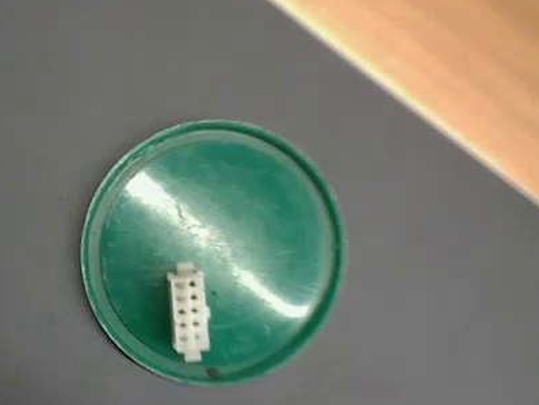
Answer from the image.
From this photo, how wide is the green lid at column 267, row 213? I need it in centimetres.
9.3 centimetres
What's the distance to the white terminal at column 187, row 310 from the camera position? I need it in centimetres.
26.8 centimetres
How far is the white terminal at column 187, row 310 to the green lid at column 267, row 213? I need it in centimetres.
4.8 centimetres
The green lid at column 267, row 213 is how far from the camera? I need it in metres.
0.289 metres
